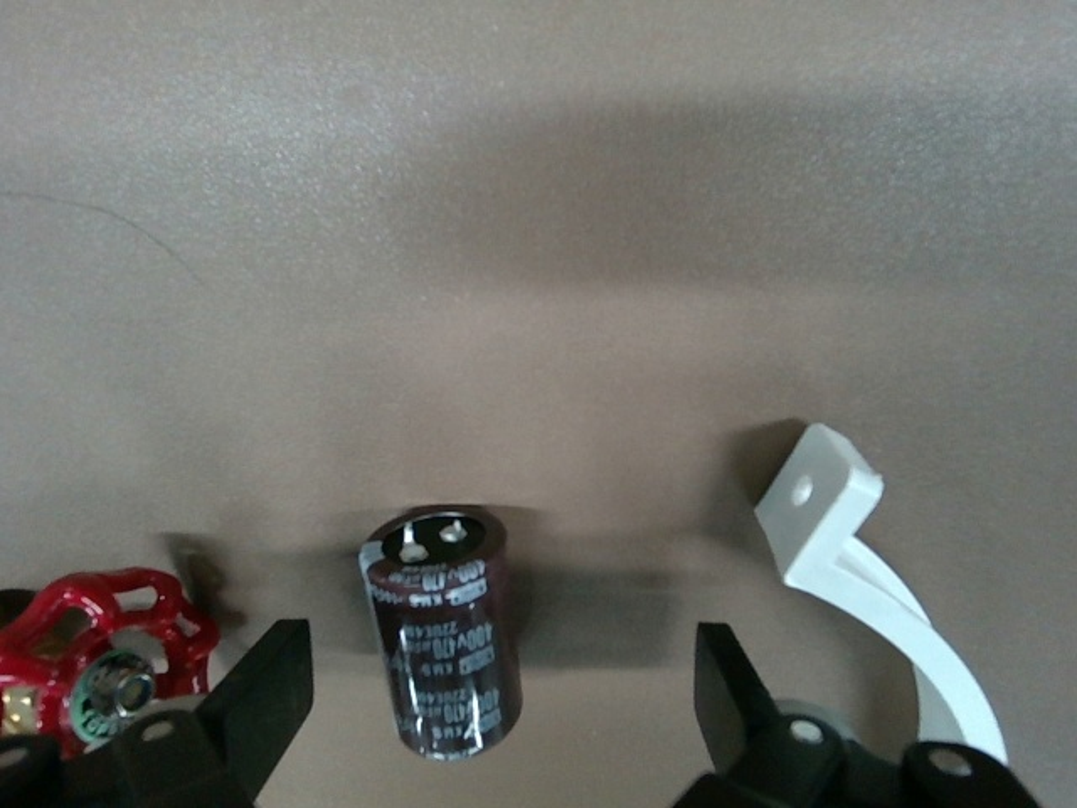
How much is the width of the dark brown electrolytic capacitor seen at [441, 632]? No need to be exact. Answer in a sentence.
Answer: The physical width of the dark brown electrolytic capacitor seen at [441, 632] comes out to 3 centimeters.
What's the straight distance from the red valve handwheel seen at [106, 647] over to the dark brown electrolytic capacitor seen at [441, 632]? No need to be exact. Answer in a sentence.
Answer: In the real scene, the red valve handwheel seen at [106, 647] and the dark brown electrolytic capacitor seen at [441, 632] are separated by 7 centimeters, point to point.
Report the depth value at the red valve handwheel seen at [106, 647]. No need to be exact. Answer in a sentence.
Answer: The z-distance from the camera to the red valve handwheel seen at [106, 647] is 13 centimeters.
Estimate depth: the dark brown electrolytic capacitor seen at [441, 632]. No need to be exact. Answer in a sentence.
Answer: Looking through the camera, the dark brown electrolytic capacitor seen at [441, 632] is about 13 centimeters away.
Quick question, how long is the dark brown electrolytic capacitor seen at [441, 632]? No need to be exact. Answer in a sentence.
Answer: The true length of the dark brown electrolytic capacitor seen at [441, 632], not its pixel size, is 5 centimeters.
